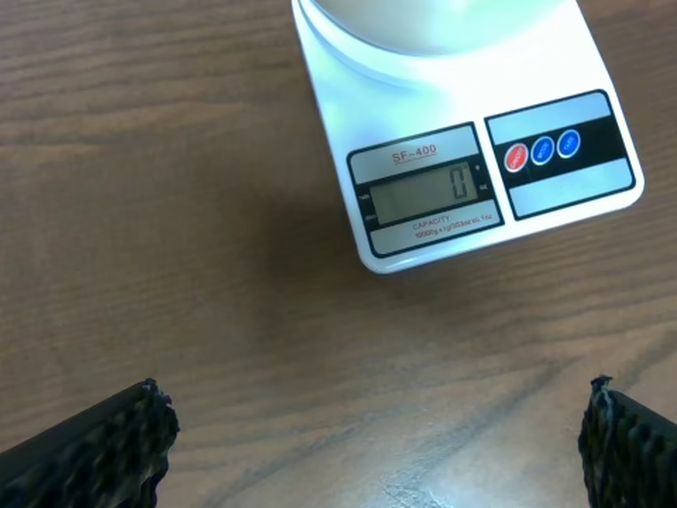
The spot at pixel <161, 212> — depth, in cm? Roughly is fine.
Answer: 25
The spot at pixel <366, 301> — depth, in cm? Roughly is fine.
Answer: 23
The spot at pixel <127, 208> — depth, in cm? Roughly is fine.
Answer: 25
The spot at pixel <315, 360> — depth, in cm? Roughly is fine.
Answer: 23
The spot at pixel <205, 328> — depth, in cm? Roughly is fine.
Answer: 23
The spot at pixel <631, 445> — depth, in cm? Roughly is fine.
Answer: 8
